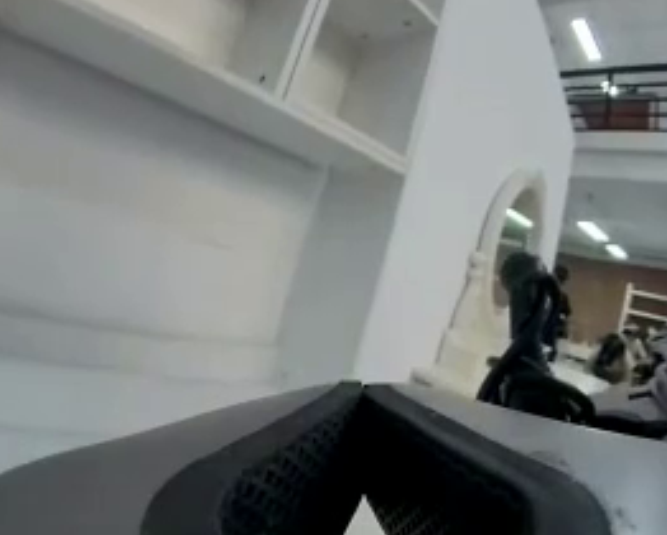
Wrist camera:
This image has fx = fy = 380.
- please estimate depth for the spot at (189, 250)
[inches]
- 27.9 inches
- Relative to the spot at (54, 14), how far back does the spot at (663, 284) sit, in inches?
- 192.7 inches
- Compare the depth of the spot at (1, 110) and the spot at (449, 319). Which is farther?
- The spot at (449, 319)
- The spot at (24, 166) and the spot at (645, 273): which of them is farther from the lens?
- The spot at (645, 273)
- Tell me the distance between the spot at (24, 166) and the spot at (449, 319). [inches]
- 50.1 inches
- What's the distance between the spot at (645, 273) and the spot at (54, 14), in inches?
- 294.4 inches
